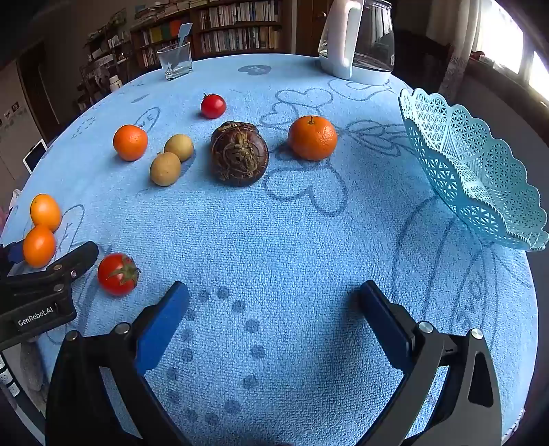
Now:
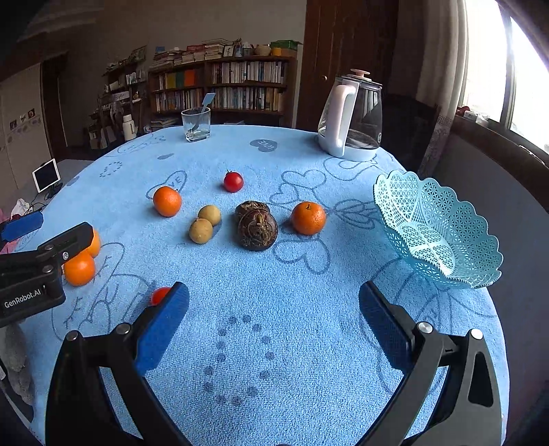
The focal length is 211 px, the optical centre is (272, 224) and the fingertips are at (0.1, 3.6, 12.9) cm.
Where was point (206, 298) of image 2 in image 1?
[169, 263]
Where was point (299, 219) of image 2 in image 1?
[299, 138]
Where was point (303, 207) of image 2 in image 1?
[303, 122]
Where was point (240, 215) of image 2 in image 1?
[215, 140]
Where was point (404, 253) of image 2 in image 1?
[452, 189]
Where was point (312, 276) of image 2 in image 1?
[323, 220]
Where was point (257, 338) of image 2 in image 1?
[238, 323]
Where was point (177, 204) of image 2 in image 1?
[140, 142]
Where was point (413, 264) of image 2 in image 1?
[463, 206]
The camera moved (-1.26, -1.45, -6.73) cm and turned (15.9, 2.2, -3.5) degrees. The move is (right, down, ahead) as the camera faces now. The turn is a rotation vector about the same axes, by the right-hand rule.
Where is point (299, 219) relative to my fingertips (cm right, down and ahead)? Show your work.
Match in image 1: (299, 138)
Lens distortion: too large to triangulate
Depth by eye: about 22.8 cm
Right of the camera = (x - centre x) * depth / focal length = (299 - 272) * 22.8 / 211 = 2.9 cm
Down from the camera = (y - centre y) * depth / focal length = (219 - 224) * 22.8 / 211 = -0.5 cm
Offset = (right, down, depth) - fingertips = (2.9, -0.5, 22.8) - (0.1, 3.6, 12.9) = (2.8, -4.1, 9.9) cm
Between the fingers? no
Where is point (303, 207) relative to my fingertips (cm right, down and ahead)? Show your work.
Match in image 1: (303, 122)
Lens distortion: too large to triangulate
Depth by eye: about 23.1 cm
Right of the camera = (x - centre x) * depth / focal length = (303 - 272) * 23.1 / 211 = 3.4 cm
Down from the camera = (y - centre y) * depth / focal length = (207 - 224) * 23.1 / 211 = -1.9 cm
Offset = (right, down, depth) - fingertips = (3.4, -1.9, 23.1) - (0.1, 3.6, 12.9) = (3.3, -5.5, 10.2) cm
Between the fingers? no
